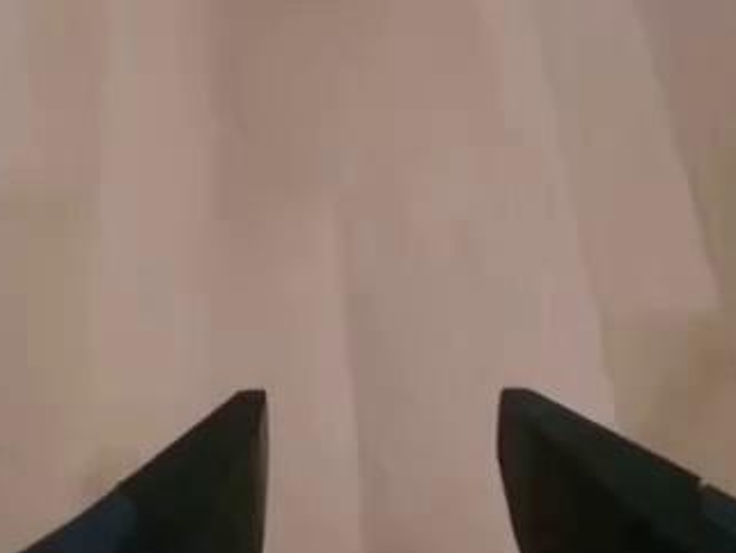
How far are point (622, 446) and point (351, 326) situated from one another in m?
0.193

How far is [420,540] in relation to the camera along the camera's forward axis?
24.9 centimetres

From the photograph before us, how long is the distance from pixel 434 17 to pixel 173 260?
156mm

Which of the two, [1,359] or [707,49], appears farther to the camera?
[707,49]

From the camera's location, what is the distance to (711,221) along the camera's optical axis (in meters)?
0.299

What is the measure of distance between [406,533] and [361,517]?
1.6cm

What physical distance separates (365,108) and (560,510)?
0.246m

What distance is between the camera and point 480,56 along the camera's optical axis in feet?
1.056

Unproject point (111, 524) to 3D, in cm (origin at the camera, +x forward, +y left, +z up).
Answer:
(6.5, 2.3, -2.2)

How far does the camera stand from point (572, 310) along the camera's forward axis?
0.926 ft

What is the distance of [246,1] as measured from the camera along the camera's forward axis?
32.6 centimetres

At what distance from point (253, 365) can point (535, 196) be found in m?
0.130

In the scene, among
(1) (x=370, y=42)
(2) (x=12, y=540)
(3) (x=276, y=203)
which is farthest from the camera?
(1) (x=370, y=42)

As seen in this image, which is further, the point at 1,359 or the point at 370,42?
the point at 370,42

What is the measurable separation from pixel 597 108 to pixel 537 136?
0.096 feet

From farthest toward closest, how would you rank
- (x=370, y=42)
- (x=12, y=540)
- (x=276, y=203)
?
1. (x=370, y=42)
2. (x=276, y=203)
3. (x=12, y=540)

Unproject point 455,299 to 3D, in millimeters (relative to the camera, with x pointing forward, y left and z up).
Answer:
(282, -32, -9)

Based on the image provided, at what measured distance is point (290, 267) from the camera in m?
0.283

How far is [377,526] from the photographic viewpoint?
250 millimetres

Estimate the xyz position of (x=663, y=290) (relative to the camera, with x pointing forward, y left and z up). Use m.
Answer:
(0.287, -0.112, -0.006)

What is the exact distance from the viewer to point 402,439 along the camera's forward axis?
0.261 m

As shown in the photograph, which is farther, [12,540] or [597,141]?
[597,141]

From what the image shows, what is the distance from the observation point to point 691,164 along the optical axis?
0.308 metres
